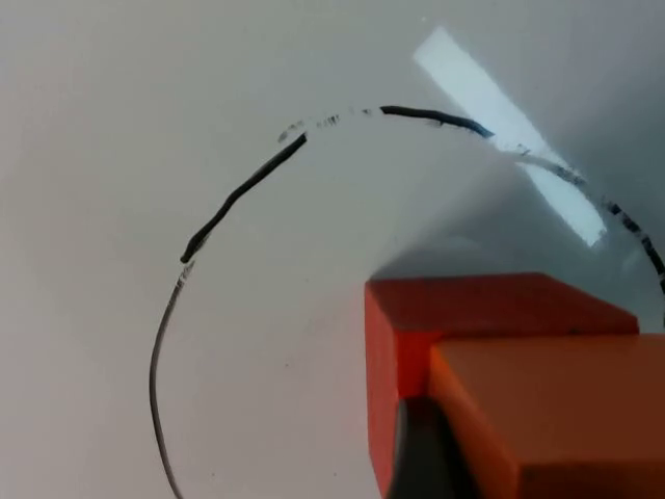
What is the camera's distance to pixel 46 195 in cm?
16.5

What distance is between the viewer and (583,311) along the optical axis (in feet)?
0.439

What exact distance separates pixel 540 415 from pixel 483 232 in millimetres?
91

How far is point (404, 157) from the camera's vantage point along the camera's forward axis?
0.167 metres

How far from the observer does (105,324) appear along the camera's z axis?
17.0cm

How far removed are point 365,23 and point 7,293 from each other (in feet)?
0.380

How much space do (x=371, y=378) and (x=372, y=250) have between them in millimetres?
34

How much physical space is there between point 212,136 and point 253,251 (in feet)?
0.102

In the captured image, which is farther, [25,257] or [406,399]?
[25,257]

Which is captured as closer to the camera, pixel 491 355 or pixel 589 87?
pixel 491 355

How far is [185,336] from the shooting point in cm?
17.1

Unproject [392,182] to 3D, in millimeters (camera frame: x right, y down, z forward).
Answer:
(15, -21, 168)

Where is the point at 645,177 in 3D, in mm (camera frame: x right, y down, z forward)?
(83, -23, 173)

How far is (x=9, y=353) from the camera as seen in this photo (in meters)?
0.170

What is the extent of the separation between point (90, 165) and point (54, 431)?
0.073 m

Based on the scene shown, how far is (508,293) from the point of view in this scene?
0.151 meters

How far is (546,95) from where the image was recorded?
167 mm

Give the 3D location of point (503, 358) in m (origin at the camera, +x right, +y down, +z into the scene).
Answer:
(0.028, 0.016, 0.108)

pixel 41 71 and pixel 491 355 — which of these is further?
pixel 41 71

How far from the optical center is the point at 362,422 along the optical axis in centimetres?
17.7

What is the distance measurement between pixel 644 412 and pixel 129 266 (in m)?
0.127
